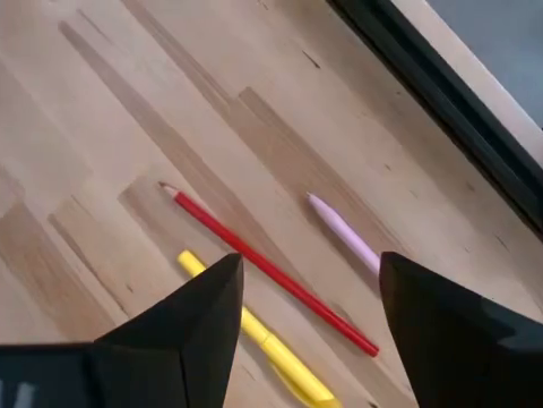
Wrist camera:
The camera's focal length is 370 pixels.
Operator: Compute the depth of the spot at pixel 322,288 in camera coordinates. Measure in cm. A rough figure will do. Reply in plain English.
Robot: The distance between the lens and the spot at pixel 322,288 is 23cm.
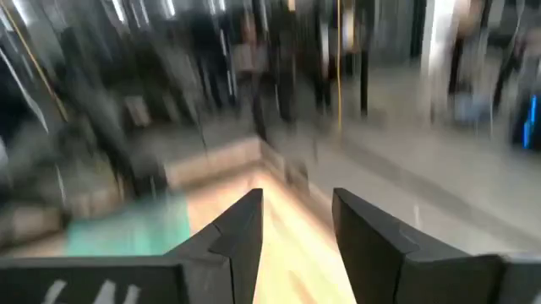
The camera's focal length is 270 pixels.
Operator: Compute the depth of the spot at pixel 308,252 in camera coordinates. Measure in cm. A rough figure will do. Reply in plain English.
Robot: The distance between the lens and the spot at pixel 308,252 is 56cm.
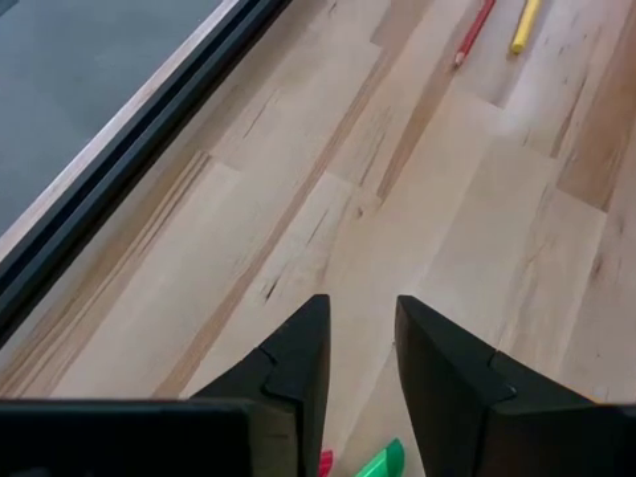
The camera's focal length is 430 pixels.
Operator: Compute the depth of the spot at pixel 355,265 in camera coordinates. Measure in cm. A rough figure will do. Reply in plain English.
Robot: The distance between the lens and the spot at pixel 355,265 is 26cm.
